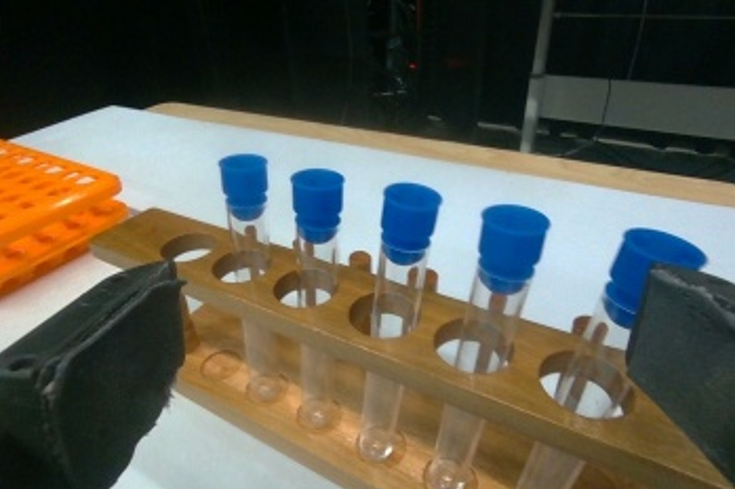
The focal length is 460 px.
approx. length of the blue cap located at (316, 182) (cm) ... 2
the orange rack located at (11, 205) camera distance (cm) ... 32
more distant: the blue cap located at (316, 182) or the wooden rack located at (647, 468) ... blue cap
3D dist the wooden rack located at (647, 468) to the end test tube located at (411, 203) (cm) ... 8
